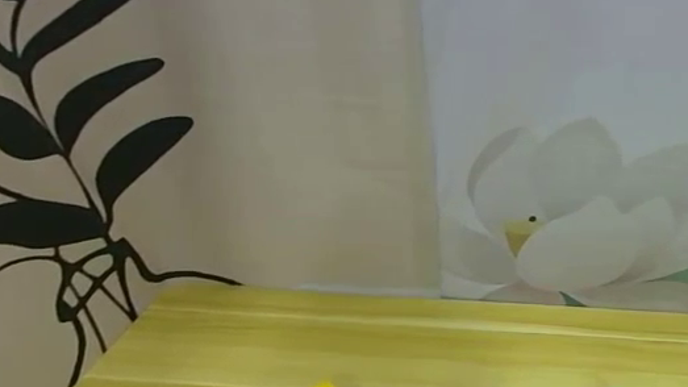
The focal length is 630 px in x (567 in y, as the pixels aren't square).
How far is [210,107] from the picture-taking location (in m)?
0.790

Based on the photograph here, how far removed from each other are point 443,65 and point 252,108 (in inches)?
9.06

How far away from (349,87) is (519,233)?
0.296 m

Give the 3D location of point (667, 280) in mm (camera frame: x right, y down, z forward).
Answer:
(430, 133, 784)

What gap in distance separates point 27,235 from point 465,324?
0.494 metres

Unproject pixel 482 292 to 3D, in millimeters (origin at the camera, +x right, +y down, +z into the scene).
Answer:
(190, 151, 859)

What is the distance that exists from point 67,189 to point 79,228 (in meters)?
0.056

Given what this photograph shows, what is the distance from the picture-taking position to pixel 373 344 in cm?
80.9

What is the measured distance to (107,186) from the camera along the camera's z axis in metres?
0.820

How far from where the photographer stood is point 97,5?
728 millimetres

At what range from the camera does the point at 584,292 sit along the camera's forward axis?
822 millimetres

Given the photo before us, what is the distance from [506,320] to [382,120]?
34.3 cm

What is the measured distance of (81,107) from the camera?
764 millimetres

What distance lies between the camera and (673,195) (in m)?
0.710

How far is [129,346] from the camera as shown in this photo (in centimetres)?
84.9

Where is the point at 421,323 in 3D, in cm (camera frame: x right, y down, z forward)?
(10.3, 18.6, 83.5)

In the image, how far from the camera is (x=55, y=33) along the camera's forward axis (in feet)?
2.343
